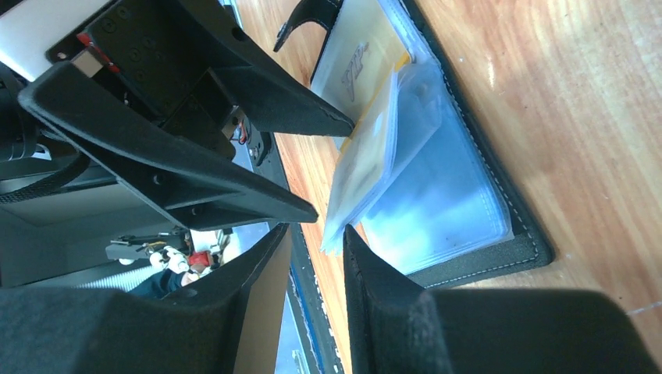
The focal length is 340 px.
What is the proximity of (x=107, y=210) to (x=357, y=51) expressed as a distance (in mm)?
4899

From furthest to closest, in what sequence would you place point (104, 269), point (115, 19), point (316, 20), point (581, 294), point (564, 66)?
1. point (104, 269)
2. point (316, 20)
3. point (115, 19)
4. point (564, 66)
5. point (581, 294)

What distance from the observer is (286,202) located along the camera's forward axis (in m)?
0.159

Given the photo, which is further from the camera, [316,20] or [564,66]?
[316,20]

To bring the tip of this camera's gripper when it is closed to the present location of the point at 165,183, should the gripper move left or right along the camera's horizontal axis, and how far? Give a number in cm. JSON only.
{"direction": "left", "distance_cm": 7.6}

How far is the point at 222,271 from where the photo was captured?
0.088 metres

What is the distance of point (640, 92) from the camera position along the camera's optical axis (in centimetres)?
8.1

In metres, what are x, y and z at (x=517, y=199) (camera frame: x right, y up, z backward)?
(0.064, -0.005, -0.113)

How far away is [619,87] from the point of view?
0.085 metres

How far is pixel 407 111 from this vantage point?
0.441 ft

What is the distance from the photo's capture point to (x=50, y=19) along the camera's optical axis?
0.140m

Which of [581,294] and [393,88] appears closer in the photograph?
[581,294]

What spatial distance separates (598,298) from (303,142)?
0.267 meters

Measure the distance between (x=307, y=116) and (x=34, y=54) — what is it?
0.123m

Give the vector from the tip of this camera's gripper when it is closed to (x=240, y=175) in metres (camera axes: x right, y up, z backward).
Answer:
(-0.034, 0.024, -0.004)

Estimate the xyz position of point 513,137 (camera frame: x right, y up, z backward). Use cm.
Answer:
(6.3, 1.6, -11.4)

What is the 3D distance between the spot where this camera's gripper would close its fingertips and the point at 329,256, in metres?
0.148

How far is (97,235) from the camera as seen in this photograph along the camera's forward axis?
13.108 feet

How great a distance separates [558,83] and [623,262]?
0.175 ft

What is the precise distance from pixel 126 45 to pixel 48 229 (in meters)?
4.904

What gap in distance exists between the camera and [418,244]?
0.515 feet

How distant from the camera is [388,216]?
17.5 cm

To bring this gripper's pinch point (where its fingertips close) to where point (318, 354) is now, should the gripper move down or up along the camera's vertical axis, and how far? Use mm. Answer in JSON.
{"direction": "down", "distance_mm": 170}

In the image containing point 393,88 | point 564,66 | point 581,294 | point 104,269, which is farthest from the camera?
point 104,269

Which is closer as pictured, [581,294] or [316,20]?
[581,294]

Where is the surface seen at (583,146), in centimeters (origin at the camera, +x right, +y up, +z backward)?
(7.3, 1.1, -9.5)

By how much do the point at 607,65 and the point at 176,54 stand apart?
18.1 centimetres
